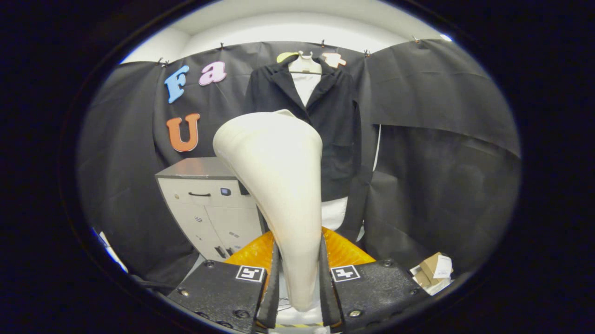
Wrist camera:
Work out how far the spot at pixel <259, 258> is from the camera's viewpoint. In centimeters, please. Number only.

8.1

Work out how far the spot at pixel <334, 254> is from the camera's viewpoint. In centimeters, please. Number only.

8.7

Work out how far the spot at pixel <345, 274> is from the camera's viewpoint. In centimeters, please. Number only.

5.6

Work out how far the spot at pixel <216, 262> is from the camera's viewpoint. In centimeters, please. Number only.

5.9

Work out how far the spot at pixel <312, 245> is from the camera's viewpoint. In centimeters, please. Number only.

9.7

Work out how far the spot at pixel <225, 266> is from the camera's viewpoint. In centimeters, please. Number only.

5.7

